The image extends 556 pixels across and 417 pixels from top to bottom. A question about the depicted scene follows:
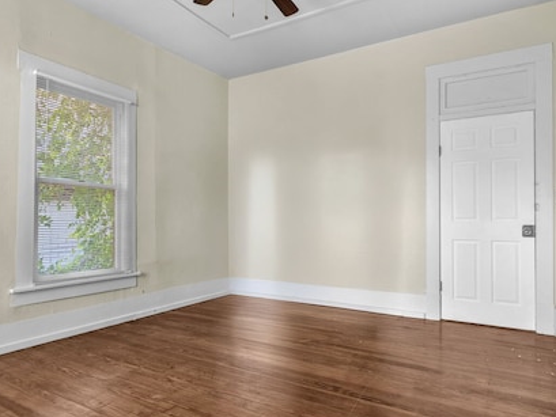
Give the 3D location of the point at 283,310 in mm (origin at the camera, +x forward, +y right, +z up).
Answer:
(4204, 76, -1198)

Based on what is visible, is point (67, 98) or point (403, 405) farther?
point (67, 98)

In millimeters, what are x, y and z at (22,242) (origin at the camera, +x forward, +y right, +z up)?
(3183, -2116, -293)

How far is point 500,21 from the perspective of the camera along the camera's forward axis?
3.48 metres

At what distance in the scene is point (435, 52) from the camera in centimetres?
380

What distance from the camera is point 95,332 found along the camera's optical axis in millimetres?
3571

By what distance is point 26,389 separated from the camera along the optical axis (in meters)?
2.34

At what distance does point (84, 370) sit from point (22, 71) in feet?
8.15

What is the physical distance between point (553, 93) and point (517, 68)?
413mm

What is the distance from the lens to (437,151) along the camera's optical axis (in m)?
3.72

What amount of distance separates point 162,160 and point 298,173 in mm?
1655

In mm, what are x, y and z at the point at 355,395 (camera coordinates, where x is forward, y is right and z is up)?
(2095, 467, -1122)

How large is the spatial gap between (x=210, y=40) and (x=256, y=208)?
212 cm

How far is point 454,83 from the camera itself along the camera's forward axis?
146 inches

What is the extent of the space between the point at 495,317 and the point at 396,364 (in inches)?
59.8

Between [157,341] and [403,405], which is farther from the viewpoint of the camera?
[157,341]

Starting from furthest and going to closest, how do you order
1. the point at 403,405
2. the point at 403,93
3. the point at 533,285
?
the point at 403,93 > the point at 533,285 > the point at 403,405

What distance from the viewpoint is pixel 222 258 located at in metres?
5.17

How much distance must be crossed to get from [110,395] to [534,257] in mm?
3605

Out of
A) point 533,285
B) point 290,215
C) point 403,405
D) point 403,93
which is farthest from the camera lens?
point 290,215

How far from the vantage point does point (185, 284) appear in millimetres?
4616

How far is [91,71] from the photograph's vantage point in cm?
375
